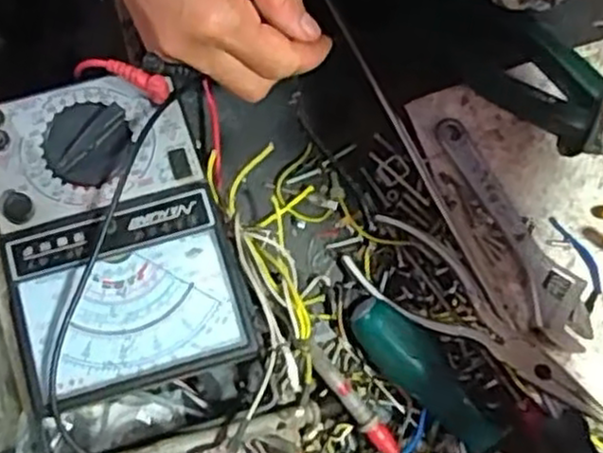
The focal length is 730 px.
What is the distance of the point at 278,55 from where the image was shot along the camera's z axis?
0.350 metres

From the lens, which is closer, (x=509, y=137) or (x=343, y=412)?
(x=343, y=412)

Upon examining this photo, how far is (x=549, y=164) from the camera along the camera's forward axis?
1.524 feet

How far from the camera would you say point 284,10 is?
0.359 metres

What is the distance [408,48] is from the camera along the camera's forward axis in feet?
1.522

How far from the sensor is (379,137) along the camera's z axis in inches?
17.30

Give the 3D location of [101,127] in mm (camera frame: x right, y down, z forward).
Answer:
(-105, -52, 368)

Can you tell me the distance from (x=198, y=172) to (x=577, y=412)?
233 mm

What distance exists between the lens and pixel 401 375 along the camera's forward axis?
40.2 centimetres

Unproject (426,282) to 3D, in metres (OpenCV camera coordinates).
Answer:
(0.068, 0.031, 0.435)

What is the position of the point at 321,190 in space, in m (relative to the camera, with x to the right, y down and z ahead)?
(0.010, -0.021, 0.430)

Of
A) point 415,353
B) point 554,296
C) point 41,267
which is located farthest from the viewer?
point 554,296

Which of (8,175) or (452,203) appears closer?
(8,175)

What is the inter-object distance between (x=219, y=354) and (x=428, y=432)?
0.429ft

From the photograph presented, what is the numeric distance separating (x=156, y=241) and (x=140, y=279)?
0.81 inches

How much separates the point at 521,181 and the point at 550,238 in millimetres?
37

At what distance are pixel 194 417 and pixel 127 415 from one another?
0.116 feet

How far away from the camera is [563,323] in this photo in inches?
17.30

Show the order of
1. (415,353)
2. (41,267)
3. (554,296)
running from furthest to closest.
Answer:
(554,296)
(415,353)
(41,267)

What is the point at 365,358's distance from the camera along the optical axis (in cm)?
41.3

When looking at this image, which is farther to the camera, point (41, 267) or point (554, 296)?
point (554, 296)

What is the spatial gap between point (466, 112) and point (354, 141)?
70 mm

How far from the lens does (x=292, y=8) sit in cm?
36.1
